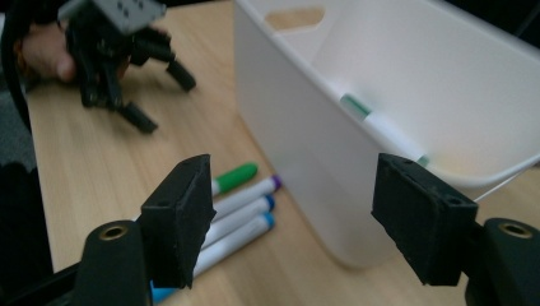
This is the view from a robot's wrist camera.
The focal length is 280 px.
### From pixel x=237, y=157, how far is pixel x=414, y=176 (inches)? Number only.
9.5

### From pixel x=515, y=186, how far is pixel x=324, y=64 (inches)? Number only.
10.7

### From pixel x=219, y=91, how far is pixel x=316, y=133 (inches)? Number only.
8.9

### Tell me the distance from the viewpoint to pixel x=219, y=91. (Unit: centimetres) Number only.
38.0

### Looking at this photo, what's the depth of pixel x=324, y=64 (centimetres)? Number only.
37.7

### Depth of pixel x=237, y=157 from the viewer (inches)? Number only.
12.2

